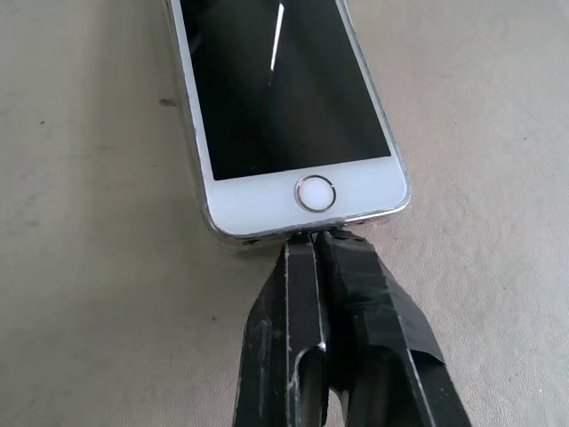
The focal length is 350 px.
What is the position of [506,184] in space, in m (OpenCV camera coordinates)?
(0.082, -0.010, 0.126)

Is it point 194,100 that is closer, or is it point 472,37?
point 194,100

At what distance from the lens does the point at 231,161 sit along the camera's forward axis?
0.092 meters

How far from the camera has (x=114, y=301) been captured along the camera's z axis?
91 mm

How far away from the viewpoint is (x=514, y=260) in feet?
0.380

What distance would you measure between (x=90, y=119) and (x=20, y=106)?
0.067 feet

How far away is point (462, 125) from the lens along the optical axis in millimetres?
132

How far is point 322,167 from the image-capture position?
97 millimetres

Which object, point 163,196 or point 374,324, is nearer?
point 374,324

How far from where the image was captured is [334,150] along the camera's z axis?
0.328 ft

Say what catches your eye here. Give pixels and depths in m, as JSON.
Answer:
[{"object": "round home button", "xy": [315, 193], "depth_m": 0.095}]

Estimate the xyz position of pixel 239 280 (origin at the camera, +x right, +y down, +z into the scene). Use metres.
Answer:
(-0.011, 0.019, 0.100)

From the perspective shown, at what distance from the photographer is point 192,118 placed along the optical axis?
93 mm

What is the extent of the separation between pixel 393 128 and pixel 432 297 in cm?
6.0

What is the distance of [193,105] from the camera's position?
0.094 m

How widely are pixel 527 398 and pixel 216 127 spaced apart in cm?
11.7

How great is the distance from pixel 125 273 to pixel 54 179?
3.5 centimetres

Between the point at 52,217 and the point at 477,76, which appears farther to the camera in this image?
the point at 477,76
